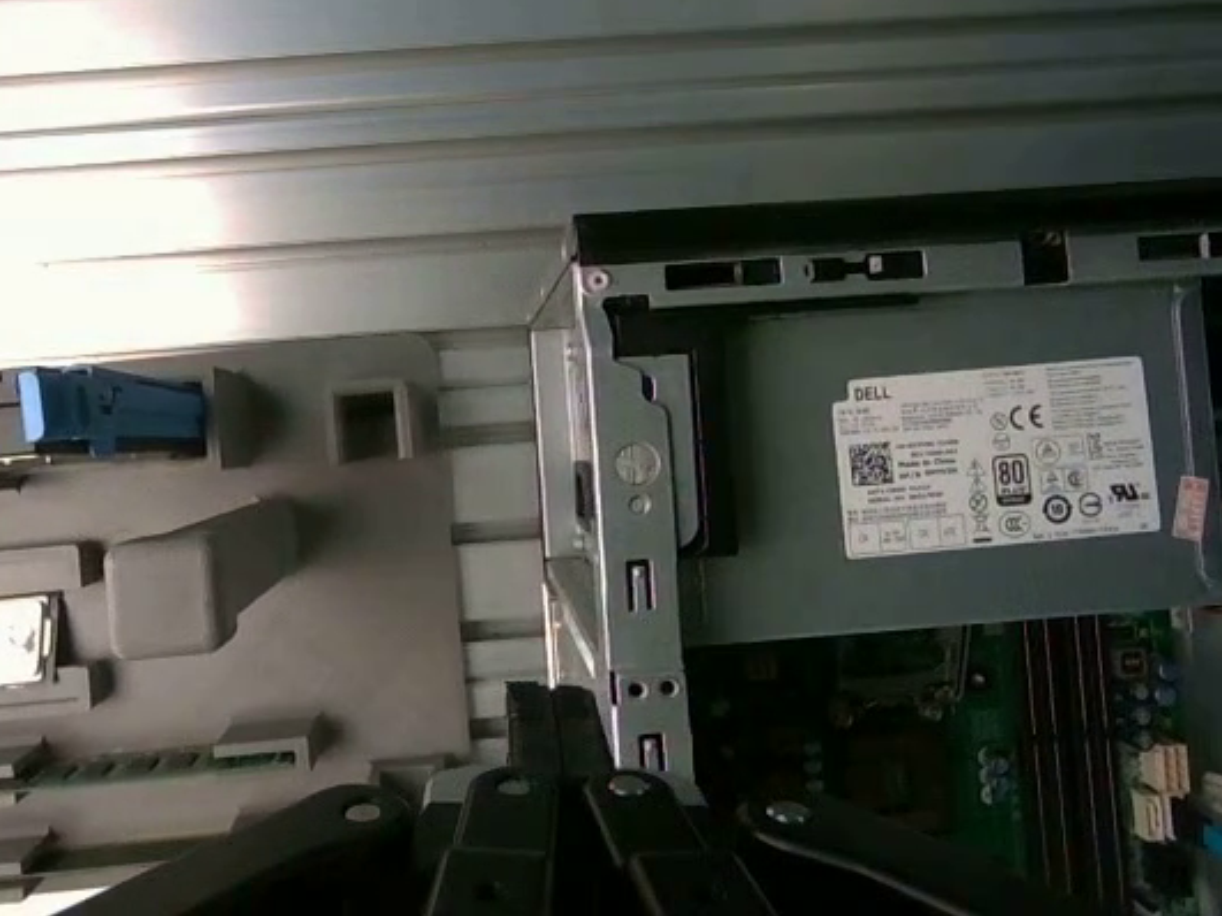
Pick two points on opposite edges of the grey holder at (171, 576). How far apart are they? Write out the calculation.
True size: about 3.1 cm
Edges: (190, 527), (225, 644)
Size in the image = sqrt((225 - 190)^2 + (644 - 527)^2) = 122 px
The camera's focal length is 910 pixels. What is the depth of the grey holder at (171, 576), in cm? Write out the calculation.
Depth = focal length * true size / size in the image = 910 * 3.1 / 122 = 23.1 cm
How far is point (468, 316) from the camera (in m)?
0.378
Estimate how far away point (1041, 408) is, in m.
0.218
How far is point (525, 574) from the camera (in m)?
0.372
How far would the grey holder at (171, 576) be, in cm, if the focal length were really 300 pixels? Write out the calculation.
Depth = focal length * true size / size in the image = 300 * 3.1 / 122 = 7.6 cm
